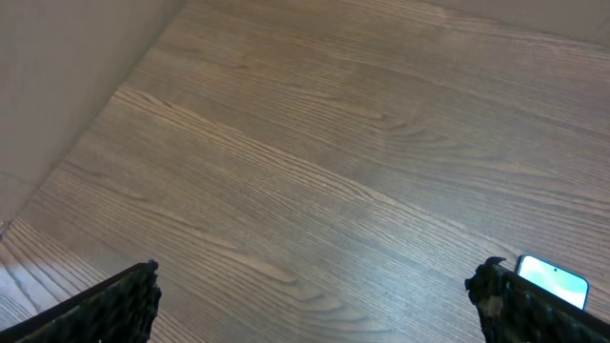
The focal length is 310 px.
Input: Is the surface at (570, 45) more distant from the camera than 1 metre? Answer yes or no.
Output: no
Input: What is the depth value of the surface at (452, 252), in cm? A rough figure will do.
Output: 41 centimetres
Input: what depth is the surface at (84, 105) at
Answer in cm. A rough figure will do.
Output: 55 centimetres
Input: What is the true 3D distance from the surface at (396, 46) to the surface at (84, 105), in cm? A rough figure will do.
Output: 56 centimetres
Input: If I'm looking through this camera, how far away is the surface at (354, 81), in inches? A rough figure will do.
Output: 21 inches
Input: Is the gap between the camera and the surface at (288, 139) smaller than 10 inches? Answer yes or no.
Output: no
